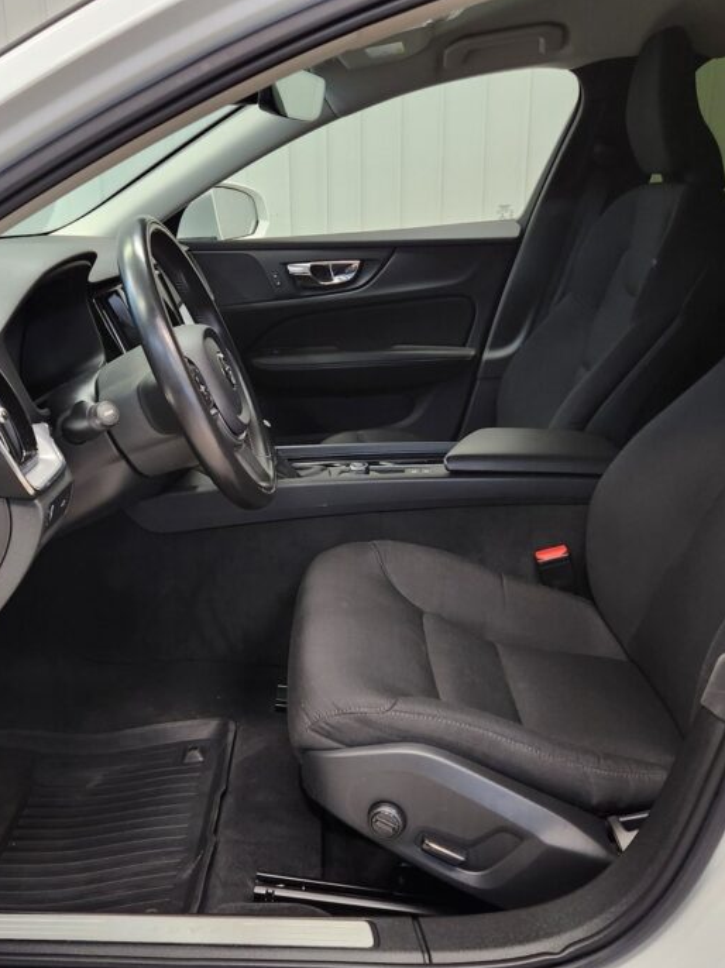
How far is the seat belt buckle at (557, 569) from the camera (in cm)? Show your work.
Endpoints: (562, 543), (562, 590)
True size ≈ 7.2 cm
Size in the image = 590 - 543 = 47 px
Focal length ≈ 960 px
Depth = focal length * true size / size in the image = 960 * 7.2 / 47 = 147.1 cm
